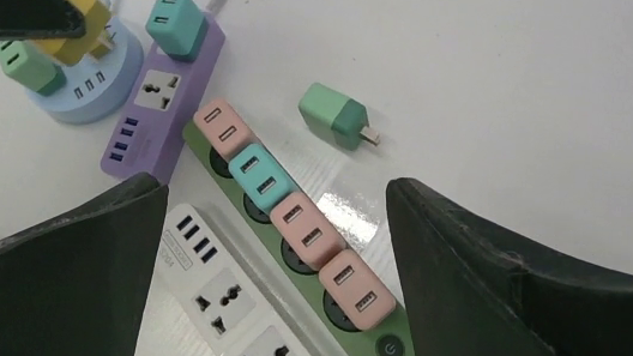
Q1. Cropping steadily from the right border, which object starts losing pixels first: the teal plug at (335, 115) or the yellow plug at (67, 52)?
A1. the teal plug

Q2. For the yellow plug at (67, 52) to come late in a sideways sweep across the picture, which side should the sweep start on, right or left?
A2. right

Q3. In top-left-origin pixel coordinates, is the y of the teal plug at (335, 115) minus the y of the yellow plug at (67, 52) negative or positive?
A3. positive

